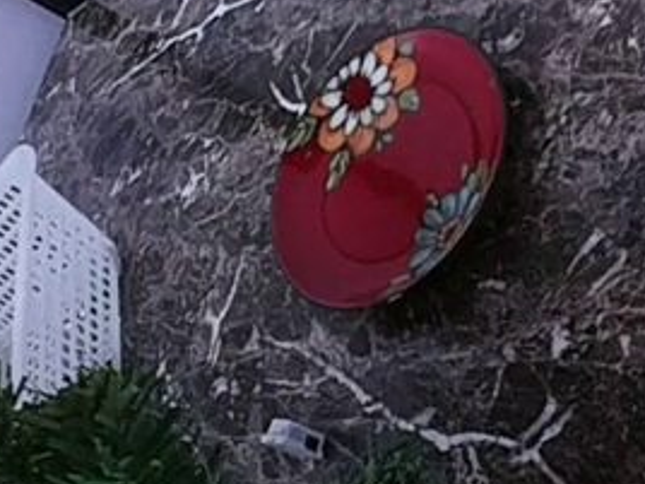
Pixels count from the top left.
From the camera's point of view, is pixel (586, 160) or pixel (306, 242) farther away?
pixel (306, 242)
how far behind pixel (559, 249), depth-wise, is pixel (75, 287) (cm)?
19.1
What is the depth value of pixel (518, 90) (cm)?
39.5
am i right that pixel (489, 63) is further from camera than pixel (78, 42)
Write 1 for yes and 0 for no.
0
